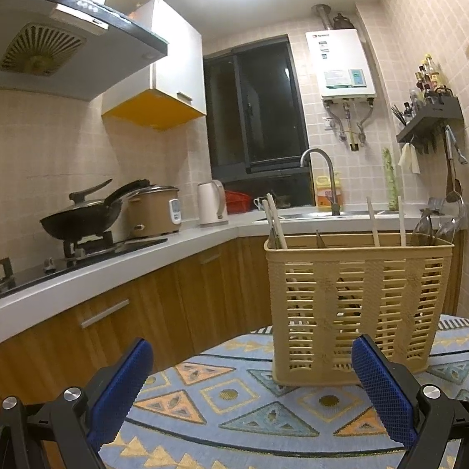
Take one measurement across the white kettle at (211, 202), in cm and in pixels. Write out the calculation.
Physical size ≈ 15.3 cm
Edges: (197, 204), (226, 201)
Size in the image = √((226 − 197)² + (204 − 201)²) = 29 px
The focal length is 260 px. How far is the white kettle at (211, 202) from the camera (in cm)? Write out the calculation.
Distance = focal length × physical size / size in the image = 260 × 15.3 / 29 = 137.2 cm
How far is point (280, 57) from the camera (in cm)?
139.4
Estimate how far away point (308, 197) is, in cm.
163.5
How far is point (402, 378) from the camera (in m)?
0.073
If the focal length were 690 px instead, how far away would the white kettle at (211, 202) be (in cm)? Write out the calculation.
Distance = focal length × physical size / size in the image = 690 × 15.3 / 29 = 364.0 cm
